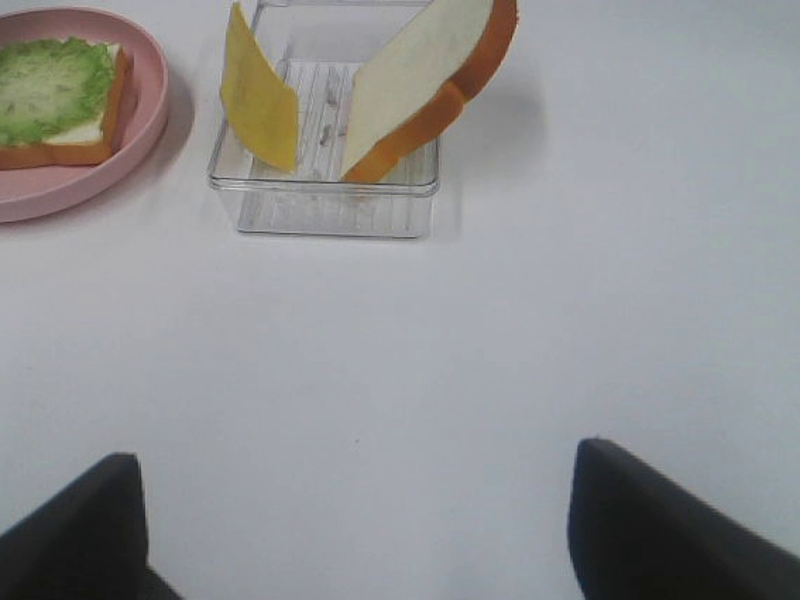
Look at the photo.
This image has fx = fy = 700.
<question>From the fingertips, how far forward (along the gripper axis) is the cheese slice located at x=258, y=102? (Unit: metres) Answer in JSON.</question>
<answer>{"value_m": 0.376}</answer>
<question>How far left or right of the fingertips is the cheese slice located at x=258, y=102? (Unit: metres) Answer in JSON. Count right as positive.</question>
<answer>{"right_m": -0.050}</answer>
